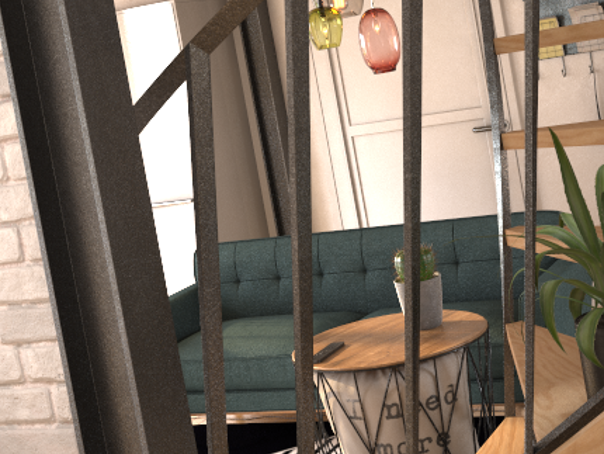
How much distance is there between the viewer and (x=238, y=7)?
2091 mm

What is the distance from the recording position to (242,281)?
5.88m

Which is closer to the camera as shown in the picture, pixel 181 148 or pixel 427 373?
pixel 427 373

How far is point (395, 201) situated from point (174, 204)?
1.24 meters

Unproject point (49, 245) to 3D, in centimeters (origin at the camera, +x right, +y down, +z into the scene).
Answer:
(-41, 3, 204)

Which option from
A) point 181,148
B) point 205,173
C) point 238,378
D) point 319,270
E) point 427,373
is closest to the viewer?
point 205,173

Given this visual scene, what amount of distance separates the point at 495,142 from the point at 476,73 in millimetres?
3735

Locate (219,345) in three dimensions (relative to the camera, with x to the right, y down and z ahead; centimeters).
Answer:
(-15, 21, 229)

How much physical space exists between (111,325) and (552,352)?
1.08 m

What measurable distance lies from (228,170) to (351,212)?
747mm

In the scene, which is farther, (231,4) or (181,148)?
(181,148)

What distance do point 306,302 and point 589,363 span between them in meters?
0.52

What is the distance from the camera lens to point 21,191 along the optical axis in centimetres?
216

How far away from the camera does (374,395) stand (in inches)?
157

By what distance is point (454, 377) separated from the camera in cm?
402

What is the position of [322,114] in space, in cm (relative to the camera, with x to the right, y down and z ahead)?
(12, -64, 711)

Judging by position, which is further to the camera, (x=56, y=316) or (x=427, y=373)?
(x=427, y=373)

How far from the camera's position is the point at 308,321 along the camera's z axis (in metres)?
2.17

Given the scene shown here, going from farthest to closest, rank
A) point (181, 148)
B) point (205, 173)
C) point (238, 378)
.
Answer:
point (181, 148)
point (238, 378)
point (205, 173)

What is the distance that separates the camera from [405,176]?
80.5 inches

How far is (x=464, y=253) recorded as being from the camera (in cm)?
535

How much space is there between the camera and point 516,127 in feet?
21.7

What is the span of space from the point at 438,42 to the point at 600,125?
13.2 ft
